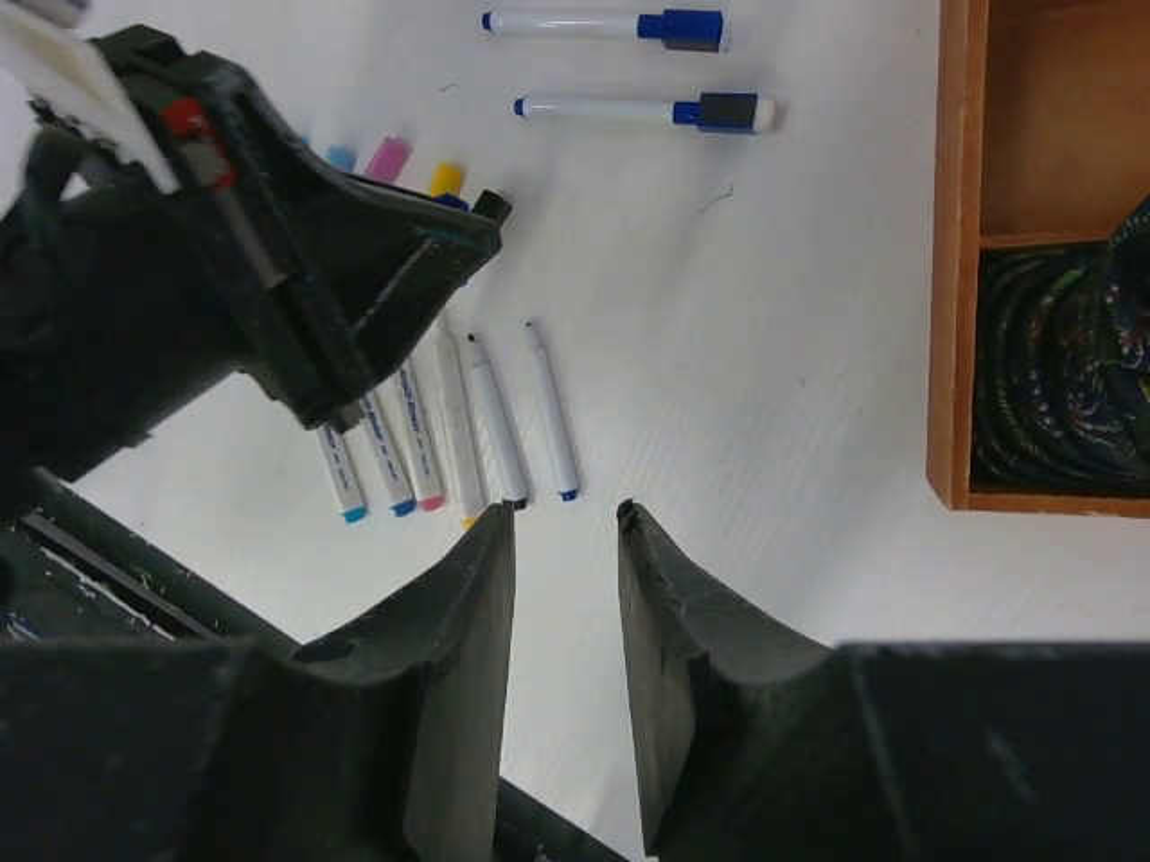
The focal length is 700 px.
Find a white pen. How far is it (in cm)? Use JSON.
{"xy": [486, 387], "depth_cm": 33.1}
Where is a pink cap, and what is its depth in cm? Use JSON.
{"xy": [392, 153], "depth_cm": 32.8}
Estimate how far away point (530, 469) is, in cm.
33.8
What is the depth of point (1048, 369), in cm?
22.2
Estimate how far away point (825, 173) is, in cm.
27.9
